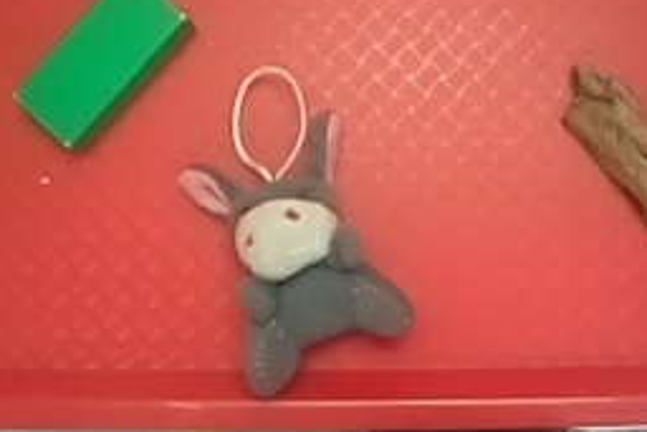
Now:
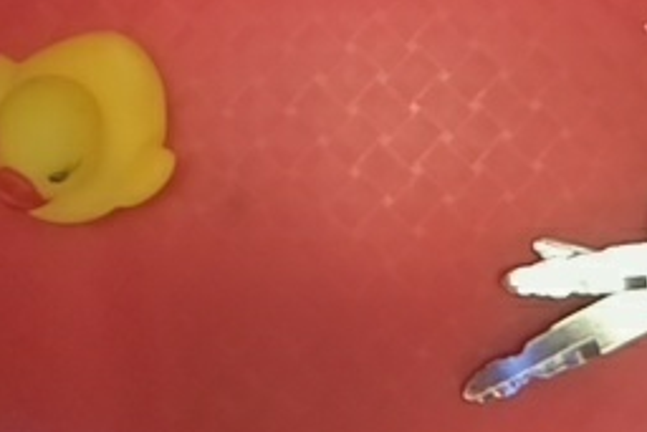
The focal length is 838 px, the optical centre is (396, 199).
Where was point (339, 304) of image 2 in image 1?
out of view
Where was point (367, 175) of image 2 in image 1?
out of view
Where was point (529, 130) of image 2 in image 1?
out of view
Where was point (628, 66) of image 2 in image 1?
out of view
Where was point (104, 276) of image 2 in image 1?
out of view
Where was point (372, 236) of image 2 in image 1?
out of view
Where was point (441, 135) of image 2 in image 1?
out of view
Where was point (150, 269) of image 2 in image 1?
out of view
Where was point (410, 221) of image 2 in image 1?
out of view
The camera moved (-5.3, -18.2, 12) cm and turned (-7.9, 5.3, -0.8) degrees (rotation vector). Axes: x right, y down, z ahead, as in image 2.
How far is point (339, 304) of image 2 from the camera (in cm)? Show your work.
In image 1: out of view, so can't triangulate
Depth ≈ 14.9 cm
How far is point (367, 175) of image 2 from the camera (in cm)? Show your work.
In image 1: out of view, so can't triangulate
Depth ≈ 14.8 cm
